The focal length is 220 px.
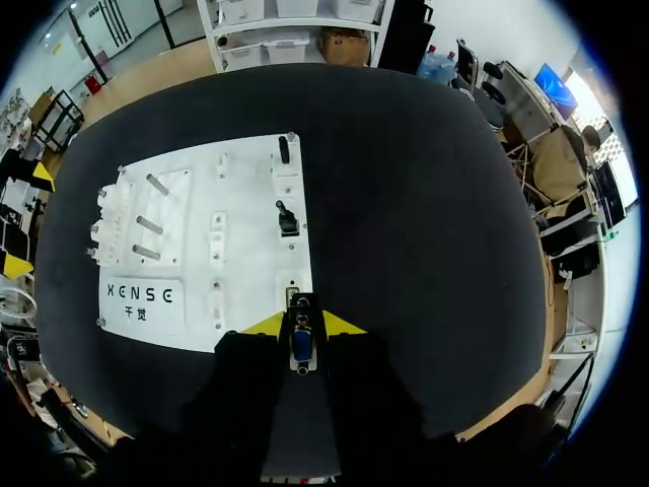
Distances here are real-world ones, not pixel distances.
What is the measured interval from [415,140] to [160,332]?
418 millimetres

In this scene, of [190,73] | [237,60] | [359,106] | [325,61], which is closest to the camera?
[359,106]

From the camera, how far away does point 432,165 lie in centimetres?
26.0

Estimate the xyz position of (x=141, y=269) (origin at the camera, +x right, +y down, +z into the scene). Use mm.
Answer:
(-203, 38, 193)

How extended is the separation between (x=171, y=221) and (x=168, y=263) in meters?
0.049

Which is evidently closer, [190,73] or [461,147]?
[461,147]

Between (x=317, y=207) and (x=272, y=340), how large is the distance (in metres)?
0.170

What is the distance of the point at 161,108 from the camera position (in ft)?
0.924

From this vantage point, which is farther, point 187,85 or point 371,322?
point 187,85

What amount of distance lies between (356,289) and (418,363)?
4.52 inches

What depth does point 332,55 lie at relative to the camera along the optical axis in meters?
1.056

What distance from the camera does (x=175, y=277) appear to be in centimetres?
19.5

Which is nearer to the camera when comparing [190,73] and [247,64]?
[247,64]

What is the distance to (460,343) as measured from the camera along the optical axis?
0.625ft

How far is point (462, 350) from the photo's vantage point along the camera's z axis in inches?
7.39

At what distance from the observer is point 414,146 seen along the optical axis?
10.54 inches

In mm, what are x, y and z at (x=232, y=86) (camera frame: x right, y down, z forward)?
(-143, -270, 296)

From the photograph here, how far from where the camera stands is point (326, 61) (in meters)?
1.132

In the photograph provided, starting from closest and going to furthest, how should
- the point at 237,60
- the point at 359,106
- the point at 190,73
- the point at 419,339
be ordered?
the point at 419,339 < the point at 359,106 < the point at 237,60 < the point at 190,73

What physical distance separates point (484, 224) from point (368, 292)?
209 millimetres

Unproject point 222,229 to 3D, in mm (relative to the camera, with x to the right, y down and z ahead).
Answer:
(-94, -8, 211)

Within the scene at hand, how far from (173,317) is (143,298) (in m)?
0.049

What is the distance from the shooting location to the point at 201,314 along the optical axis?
18.7 cm
